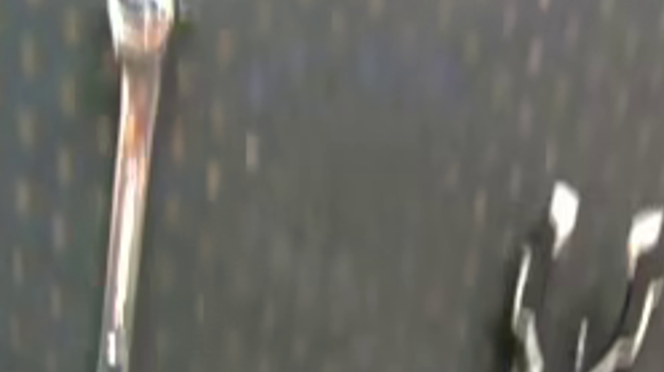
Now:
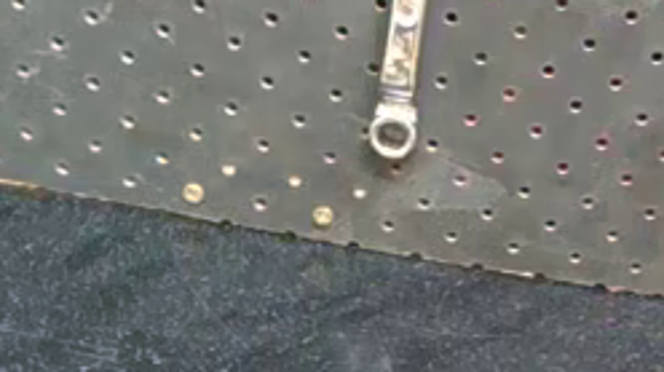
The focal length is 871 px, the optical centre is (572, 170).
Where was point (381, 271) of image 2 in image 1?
out of view
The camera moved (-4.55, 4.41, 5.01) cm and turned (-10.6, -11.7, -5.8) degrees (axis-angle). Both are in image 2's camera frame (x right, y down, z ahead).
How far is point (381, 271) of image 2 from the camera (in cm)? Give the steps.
Match in image 1: out of view, so can't triangulate
Depth by eye: about 34.8 cm
